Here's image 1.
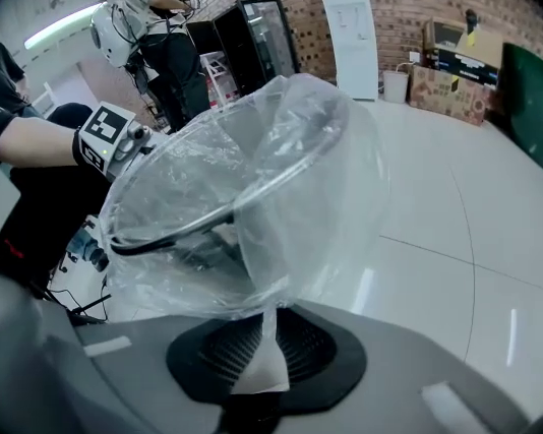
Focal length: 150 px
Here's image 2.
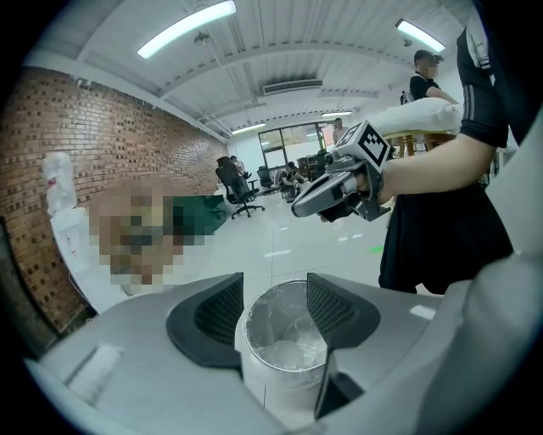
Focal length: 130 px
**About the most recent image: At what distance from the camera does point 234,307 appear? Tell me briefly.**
Estimated at 7.7cm.

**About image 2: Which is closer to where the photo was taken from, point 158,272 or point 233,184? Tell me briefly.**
It's point 158,272.

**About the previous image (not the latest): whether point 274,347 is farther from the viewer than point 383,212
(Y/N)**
N

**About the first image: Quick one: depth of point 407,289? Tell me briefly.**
Depth: 23.5cm.

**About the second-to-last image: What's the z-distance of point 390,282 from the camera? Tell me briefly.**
Depth: 25.6cm.

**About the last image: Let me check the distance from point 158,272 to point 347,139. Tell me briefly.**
172.8cm or so.

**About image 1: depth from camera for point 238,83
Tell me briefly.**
Maybe 134.1cm.

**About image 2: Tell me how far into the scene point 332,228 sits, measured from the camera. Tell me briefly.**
Point 332,228 sits about 125.9cm away.

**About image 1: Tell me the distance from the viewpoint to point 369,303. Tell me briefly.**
I'd estimate 24.8cm.

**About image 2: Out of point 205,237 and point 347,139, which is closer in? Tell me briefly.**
Point 347,139 is closer.

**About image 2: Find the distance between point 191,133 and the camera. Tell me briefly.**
It's 261.1cm away.

